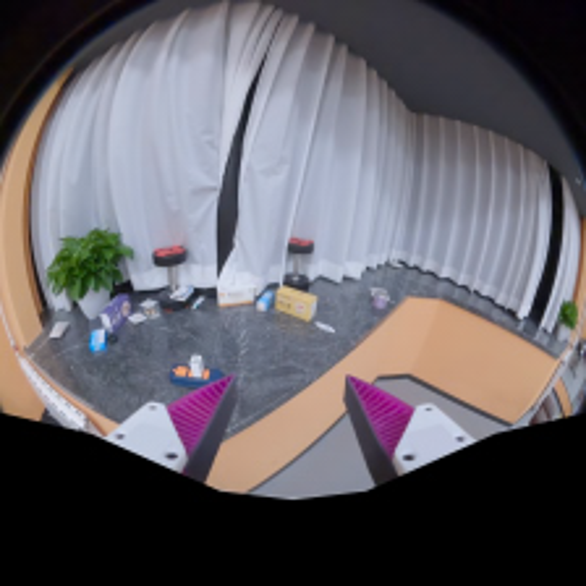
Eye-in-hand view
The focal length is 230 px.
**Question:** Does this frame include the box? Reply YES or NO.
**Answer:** YES.

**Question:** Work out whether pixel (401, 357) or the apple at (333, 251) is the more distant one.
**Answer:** Not in this picture.

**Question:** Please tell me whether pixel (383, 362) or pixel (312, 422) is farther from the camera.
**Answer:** Pixel (383, 362).

